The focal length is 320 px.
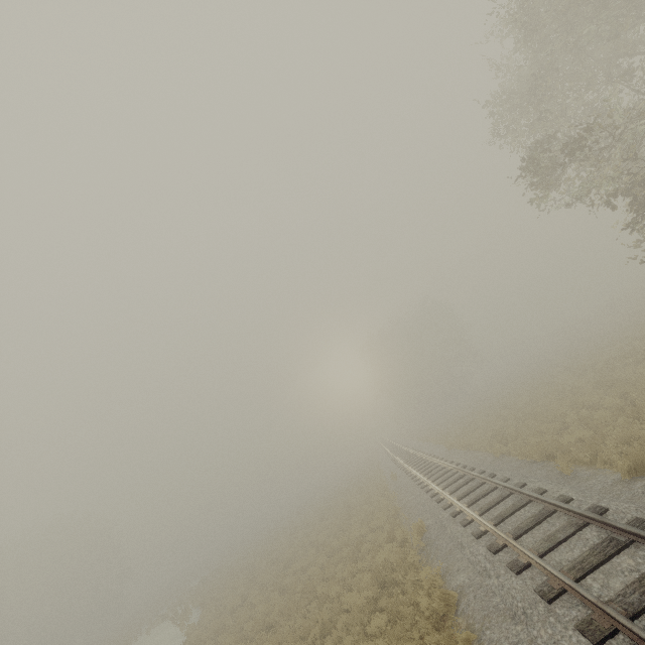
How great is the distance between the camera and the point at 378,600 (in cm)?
1028

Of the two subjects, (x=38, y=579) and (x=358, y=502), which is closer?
(x=358, y=502)

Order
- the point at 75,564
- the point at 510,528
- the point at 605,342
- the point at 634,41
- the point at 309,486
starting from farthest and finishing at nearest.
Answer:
the point at 309,486, the point at 75,564, the point at 605,342, the point at 634,41, the point at 510,528

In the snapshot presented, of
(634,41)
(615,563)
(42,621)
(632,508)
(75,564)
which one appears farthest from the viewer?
(75,564)

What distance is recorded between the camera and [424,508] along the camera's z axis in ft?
48.1

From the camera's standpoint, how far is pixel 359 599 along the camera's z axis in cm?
1048

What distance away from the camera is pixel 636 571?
5289 mm

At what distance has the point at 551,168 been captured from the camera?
13031mm

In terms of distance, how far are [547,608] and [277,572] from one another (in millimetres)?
18138

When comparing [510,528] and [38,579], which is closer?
[510,528]

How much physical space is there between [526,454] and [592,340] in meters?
23.8

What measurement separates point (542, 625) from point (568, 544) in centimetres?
204

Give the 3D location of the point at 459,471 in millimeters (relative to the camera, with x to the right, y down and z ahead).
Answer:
(6782, 7382, 16016)

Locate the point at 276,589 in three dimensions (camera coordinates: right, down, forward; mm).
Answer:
(-2395, 13922, 16844)

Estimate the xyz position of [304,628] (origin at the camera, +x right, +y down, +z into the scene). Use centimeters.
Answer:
(-58, 1001, 1055)

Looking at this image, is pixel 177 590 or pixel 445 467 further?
pixel 177 590

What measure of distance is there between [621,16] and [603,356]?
18.4 metres

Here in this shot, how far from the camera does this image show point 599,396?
50.7ft
